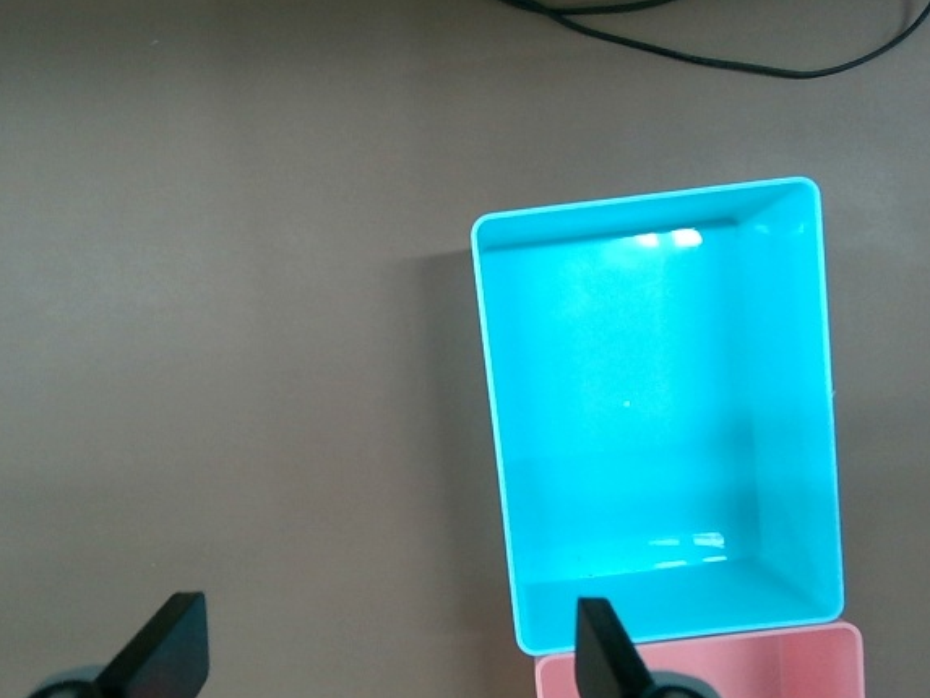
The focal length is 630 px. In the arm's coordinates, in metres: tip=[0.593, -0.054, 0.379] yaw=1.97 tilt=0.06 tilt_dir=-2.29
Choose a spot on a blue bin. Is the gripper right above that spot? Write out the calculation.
Blue bin: pixel (656, 323)
Where the gripper would land: (433, 422)
Error right in the image ≈ 0.189 m
Error up in the image ≈ 0.083 m
Image right, in the arm's axes = (cos(yaw), sin(yaw)) = (cos(1.97), sin(1.97)) = (-0.389, 0.921)
Image up, in the arm's axes = (-sin(yaw), cos(yaw)) = (-0.921, -0.389)
Move = error right × image right + error up × image up = 0.189 × (-0.389, 0.921) + 0.083 × (-0.921, -0.389) = (-0.150, 0.142) m
Target = tip + move = (0.593, -0.054) + (-0.150, 0.142) = (0.443, 0.088) m
Distance to move = √((-0.150)² + 0.142²) = 0.207 m
Lined up (within 0.02 m)? 0.207 ≥ 0.02, so no
